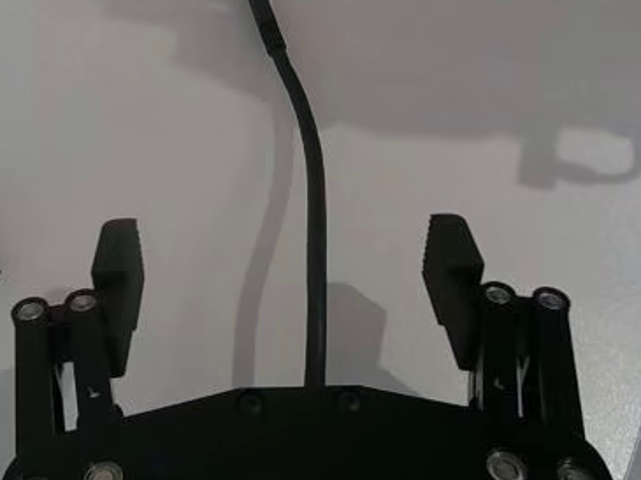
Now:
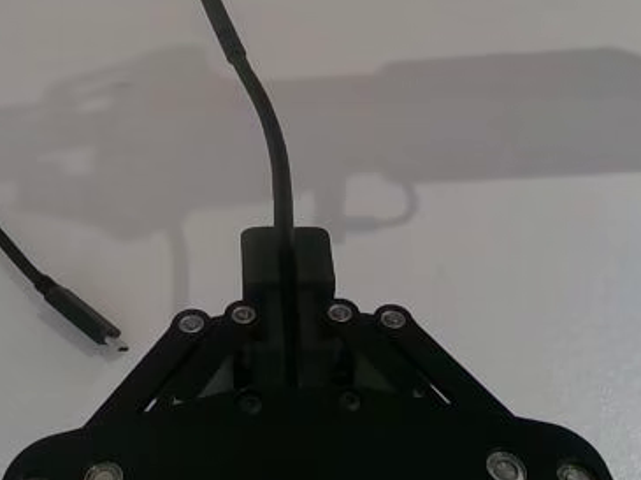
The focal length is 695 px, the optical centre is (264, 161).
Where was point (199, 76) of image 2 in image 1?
out of view
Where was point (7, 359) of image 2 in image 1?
out of view
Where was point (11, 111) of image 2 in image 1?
out of view
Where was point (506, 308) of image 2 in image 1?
hidden
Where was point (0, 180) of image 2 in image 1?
out of view
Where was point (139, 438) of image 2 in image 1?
on the gripper
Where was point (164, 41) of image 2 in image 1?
out of view
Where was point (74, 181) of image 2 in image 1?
out of view
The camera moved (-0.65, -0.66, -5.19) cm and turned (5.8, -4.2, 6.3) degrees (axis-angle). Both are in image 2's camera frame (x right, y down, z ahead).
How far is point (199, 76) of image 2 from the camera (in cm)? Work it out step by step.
Match in image 1: out of view, so can't triangulate
Depth ~ 32.0 cm
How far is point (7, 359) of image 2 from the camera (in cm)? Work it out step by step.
Match in image 1: out of view, so can't triangulate
Depth ~ 24.1 cm
